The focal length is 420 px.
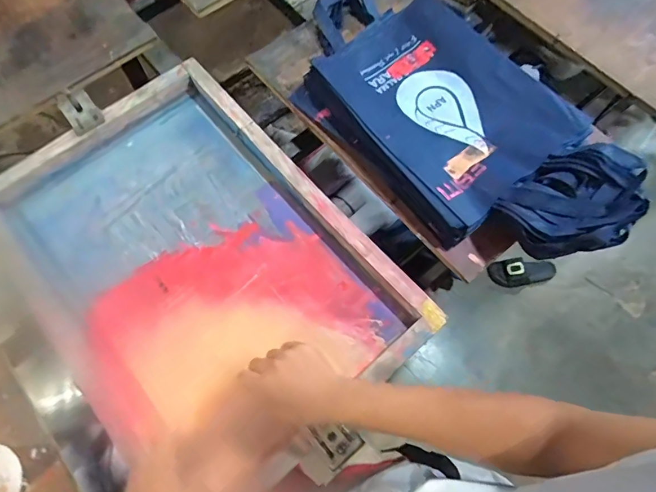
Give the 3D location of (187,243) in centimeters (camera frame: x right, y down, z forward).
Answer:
(-23.2, -0.3, 68.7)

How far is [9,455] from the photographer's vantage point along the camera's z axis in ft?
1.846

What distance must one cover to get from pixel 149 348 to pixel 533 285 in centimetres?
140.9

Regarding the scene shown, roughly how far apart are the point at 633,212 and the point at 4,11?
1.259 meters

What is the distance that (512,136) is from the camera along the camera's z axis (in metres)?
0.712

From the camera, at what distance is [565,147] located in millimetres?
670

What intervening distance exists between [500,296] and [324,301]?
115.6 centimetres

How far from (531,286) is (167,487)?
4.787 feet

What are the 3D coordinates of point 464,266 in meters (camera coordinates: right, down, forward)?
(0.217, 0.034, 0.662)

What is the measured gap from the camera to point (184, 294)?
656 mm

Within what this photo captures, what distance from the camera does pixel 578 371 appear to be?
1.543 m

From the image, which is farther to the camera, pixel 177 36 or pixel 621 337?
pixel 177 36

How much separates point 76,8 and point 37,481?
0.926 meters

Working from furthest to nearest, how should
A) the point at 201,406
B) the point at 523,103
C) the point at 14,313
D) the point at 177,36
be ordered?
the point at 177,36 → the point at 523,103 → the point at 14,313 → the point at 201,406

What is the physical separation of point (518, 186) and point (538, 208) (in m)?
0.049

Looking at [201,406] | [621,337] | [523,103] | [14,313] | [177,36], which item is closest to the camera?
[201,406]

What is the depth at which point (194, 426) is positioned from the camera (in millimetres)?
548

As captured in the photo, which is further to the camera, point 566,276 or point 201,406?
point 566,276

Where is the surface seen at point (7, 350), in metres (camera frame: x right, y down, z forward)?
(-0.487, 0.160, 0.626)

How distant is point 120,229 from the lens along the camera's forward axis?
697 millimetres

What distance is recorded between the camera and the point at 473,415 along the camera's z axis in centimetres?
41.5

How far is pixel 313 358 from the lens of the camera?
477mm

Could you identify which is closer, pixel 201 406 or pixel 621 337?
pixel 201 406
